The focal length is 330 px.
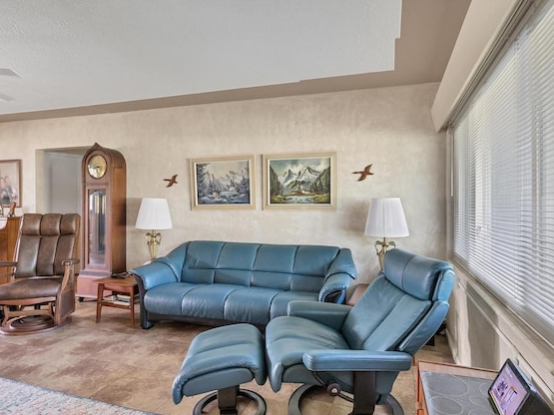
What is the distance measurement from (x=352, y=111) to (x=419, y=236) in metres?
1.56

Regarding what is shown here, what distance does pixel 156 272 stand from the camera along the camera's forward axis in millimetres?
3635

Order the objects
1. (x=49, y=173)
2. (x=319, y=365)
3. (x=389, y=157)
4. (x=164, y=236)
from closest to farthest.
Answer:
(x=319, y=365), (x=389, y=157), (x=164, y=236), (x=49, y=173)

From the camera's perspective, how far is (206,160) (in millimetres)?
4317

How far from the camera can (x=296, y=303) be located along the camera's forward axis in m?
2.57

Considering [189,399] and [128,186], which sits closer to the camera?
[189,399]

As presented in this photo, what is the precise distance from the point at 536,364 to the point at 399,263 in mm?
1136

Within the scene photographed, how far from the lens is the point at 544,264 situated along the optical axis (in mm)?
1225

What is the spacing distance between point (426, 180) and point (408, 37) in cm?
153

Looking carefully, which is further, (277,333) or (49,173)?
(49,173)

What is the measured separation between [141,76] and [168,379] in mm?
2592

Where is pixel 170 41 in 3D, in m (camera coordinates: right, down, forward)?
(-0.75, -1.17, 2.37)

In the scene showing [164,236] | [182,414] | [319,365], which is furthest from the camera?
[164,236]

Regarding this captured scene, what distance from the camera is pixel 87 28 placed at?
7.29 feet

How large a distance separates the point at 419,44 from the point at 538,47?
1.42 metres

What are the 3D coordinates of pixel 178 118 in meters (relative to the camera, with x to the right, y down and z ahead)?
(-1.31, -1.19, 4.48)

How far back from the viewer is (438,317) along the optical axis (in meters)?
1.72

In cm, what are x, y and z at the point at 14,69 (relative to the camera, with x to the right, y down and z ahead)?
(-224, -118, 294)

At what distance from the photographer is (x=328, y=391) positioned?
5.72 feet

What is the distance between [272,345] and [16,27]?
2603 mm

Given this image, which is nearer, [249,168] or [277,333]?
[277,333]

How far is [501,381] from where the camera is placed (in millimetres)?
1087

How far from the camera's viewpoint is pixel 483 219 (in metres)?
2.17
